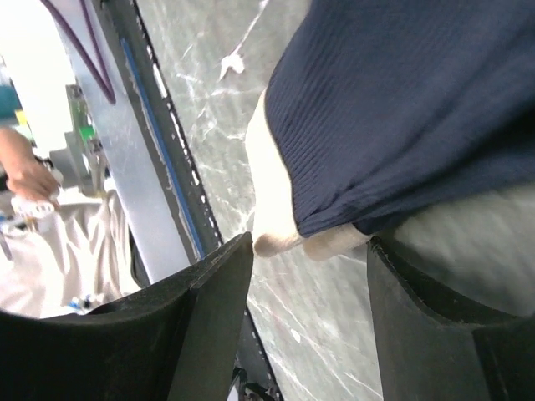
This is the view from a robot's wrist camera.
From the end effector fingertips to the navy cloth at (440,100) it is 8 centimetres.
